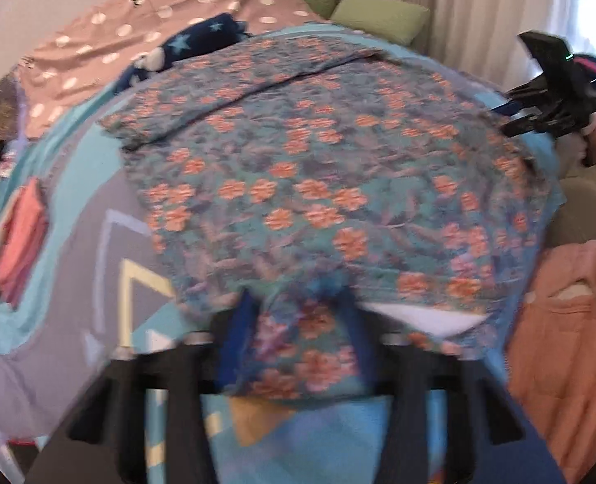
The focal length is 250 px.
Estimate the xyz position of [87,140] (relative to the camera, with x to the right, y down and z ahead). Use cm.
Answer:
(-35.2, -16.3, 28.6)

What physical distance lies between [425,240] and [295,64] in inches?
12.08

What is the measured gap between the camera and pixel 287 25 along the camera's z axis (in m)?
0.820

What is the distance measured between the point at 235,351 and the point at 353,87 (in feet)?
0.965

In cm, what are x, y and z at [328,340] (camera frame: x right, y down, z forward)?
(1.4, 4.6, 11.0)

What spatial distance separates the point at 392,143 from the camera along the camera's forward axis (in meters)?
0.182

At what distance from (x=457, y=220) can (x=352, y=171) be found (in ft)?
0.261

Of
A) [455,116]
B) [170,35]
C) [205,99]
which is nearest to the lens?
[455,116]

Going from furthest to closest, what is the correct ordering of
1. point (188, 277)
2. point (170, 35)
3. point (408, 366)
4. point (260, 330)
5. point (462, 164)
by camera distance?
point (170, 35) > point (462, 164) > point (188, 277) > point (260, 330) > point (408, 366)

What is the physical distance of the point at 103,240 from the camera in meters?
0.167

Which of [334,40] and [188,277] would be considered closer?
[188,277]

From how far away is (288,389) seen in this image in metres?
0.101

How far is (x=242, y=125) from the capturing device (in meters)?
0.212

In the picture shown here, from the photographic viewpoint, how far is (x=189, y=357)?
6.8cm

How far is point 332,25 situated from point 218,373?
3.647ft

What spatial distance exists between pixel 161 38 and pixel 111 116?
0.790 metres

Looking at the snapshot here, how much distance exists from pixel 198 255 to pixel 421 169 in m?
0.161

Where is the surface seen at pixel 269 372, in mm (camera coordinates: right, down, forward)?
(-13, 60, 105)

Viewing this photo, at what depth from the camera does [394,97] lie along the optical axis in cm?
24.1

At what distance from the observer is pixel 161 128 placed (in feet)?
0.720

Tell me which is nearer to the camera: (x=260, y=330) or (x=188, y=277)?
(x=260, y=330)

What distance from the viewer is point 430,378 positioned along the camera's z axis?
0.058m
